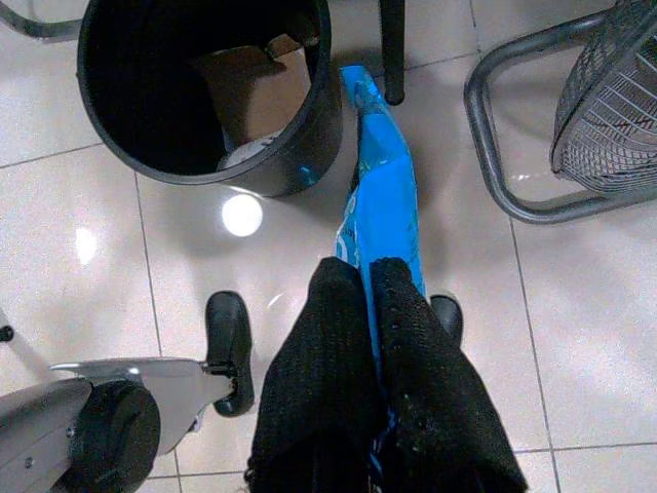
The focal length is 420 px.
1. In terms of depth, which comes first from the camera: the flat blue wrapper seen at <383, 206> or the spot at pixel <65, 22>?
flat blue wrapper seen at <383, 206>
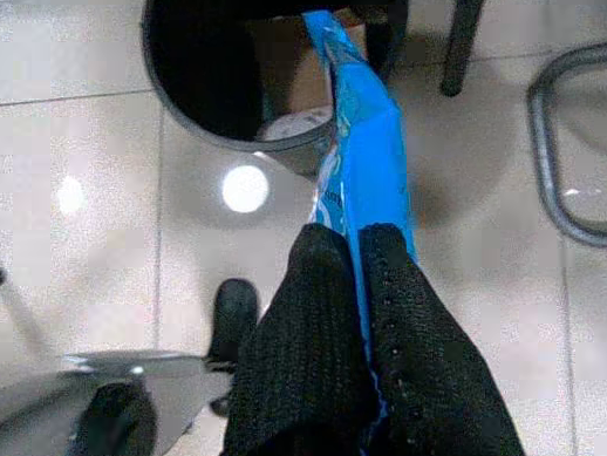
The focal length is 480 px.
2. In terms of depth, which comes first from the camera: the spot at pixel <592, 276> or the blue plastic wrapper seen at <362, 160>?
blue plastic wrapper seen at <362, 160>
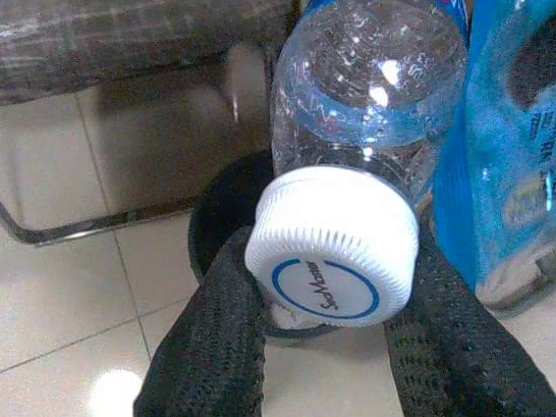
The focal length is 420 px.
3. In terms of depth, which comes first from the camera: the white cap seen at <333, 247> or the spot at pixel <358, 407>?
white cap seen at <333, 247>
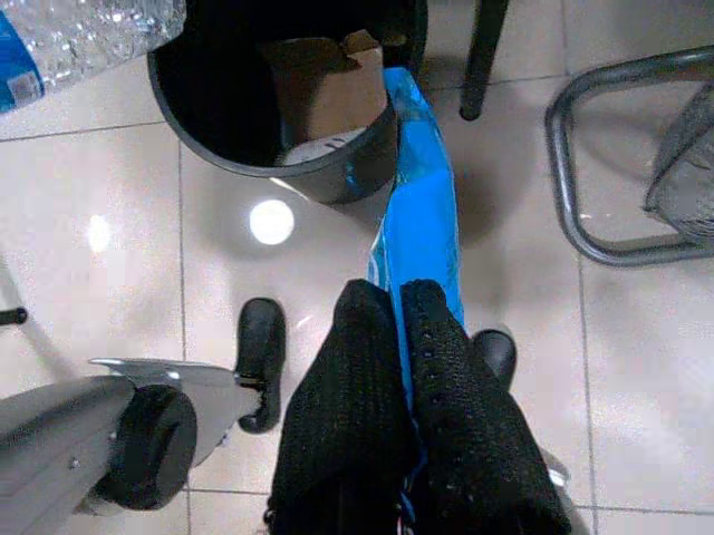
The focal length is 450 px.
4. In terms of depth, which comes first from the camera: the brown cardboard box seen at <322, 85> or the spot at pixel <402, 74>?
spot at pixel <402, 74>
